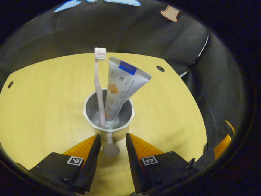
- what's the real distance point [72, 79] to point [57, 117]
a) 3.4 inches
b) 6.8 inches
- b
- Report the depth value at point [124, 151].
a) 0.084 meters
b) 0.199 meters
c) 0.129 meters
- b
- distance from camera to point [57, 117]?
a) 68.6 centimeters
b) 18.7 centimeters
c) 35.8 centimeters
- b
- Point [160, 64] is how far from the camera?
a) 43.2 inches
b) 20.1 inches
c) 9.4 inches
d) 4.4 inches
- b
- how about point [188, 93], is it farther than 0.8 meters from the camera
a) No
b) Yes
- a
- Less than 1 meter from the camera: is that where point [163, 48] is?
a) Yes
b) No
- a
